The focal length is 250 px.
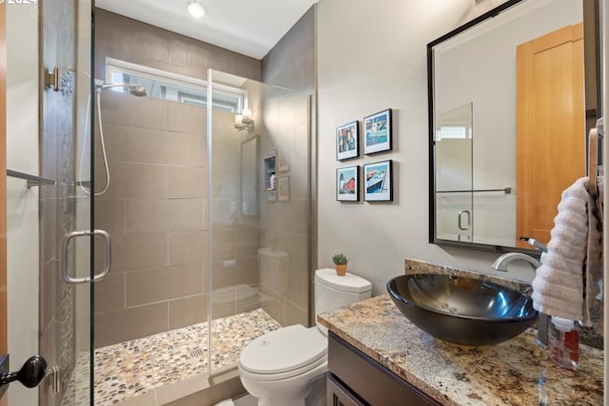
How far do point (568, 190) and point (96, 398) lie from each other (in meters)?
2.56

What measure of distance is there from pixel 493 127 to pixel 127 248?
2707mm

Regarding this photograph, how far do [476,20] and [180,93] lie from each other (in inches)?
92.3

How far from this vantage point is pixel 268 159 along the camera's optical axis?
7.27 feet

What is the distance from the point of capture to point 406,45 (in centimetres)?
136

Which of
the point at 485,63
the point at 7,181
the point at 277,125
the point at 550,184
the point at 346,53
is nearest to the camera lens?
the point at 7,181

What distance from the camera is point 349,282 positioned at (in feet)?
5.09

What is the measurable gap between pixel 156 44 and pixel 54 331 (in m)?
2.33

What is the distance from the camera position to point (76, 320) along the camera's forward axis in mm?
1238

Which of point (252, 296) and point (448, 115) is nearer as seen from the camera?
point (448, 115)

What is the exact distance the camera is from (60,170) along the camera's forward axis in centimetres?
119

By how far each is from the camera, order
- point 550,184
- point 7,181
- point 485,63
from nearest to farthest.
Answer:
point 7,181
point 550,184
point 485,63

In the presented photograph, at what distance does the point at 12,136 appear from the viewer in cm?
82

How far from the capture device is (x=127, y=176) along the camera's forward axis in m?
2.24

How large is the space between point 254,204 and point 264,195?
4.6 inches

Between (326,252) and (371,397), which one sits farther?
(326,252)

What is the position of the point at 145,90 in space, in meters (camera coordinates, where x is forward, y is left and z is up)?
(2.26, 1.39, 0.99)

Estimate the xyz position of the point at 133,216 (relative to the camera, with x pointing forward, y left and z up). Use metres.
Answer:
(2.27, 1.49, -0.12)

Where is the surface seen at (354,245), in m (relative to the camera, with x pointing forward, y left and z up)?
(1.71, -0.34, -0.29)

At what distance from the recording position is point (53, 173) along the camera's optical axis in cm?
111

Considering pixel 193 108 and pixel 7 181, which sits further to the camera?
pixel 193 108

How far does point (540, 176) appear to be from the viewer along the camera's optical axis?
903 millimetres

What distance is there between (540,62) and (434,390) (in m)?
1.14
